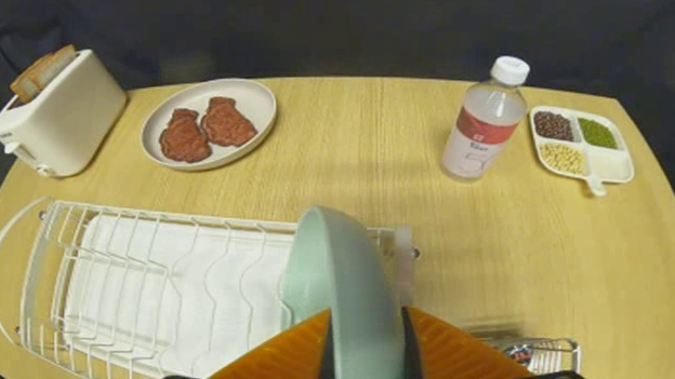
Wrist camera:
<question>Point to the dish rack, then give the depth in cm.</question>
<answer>column 133, row 296, 33.7 cm</answer>
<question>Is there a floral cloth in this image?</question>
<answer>nope</answer>
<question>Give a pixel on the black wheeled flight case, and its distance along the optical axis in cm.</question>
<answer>I can't see the black wheeled flight case here.</answer>
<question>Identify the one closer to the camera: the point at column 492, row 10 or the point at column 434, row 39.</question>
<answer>When the point at column 492, row 10 and the point at column 434, row 39 are compared by distance to the camera, the closer is the point at column 492, row 10.</answer>
